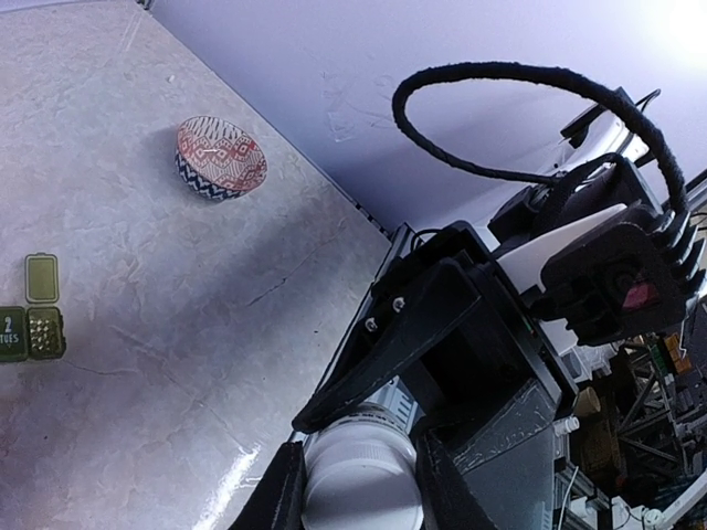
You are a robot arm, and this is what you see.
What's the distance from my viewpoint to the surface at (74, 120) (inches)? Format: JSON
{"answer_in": 13.8}
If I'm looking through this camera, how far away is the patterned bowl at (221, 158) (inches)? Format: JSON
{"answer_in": 18.3}
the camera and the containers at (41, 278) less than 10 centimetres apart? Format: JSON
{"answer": false}
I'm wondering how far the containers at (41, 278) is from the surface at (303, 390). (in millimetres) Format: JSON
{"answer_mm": 266}
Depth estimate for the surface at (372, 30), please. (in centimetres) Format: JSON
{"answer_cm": 56.5}
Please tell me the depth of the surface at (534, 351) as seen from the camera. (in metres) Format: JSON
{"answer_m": 0.143}
